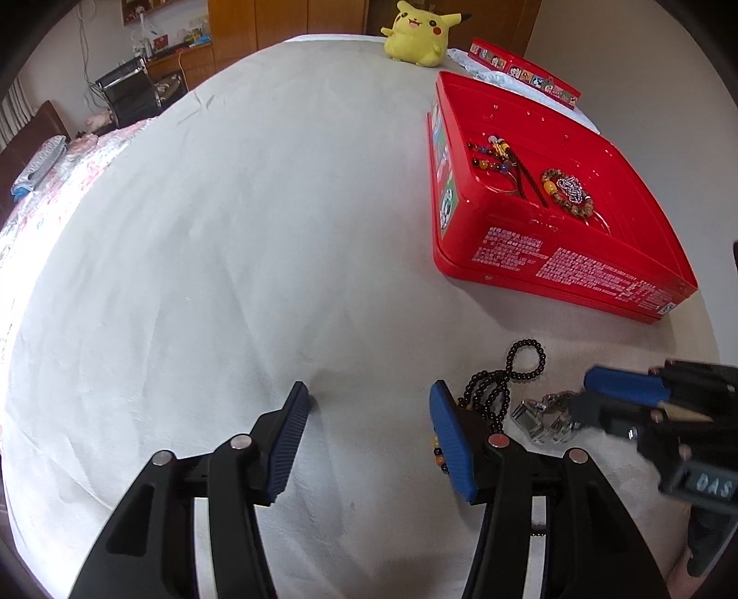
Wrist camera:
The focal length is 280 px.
Query: Tell me which of the white bedspread at (231, 231) and the surface at (408, 347) is more distant from the lens.
Result: The white bedspread at (231, 231) sits farther back.
Query: Which is the more faraway one, the surface at (581, 201) or the surface at (425, 406)?
Result: The surface at (581, 201) lies farther out.
Query: Length of the straight line joining the white bedspread at (231, 231) and the surface at (511, 300), in m?
Result: The distance is about 0.186m.
Query: Distance of the surface at (404, 318) from the lens, in m?
Result: Roughly 0.149m from the viewpoint.
Query: Find the distance between the surface at (511, 300) and the camera. Answer in m.
Result: I'd say 0.162m.
Query: Quick sanity check: the surface at (555, 378) more than 0.3m out from the camera?
Result: no
Query: Length of the straight line joining the surface at (425, 406) and the surface at (404, 318), in m?
Result: Looks like 0.047m.
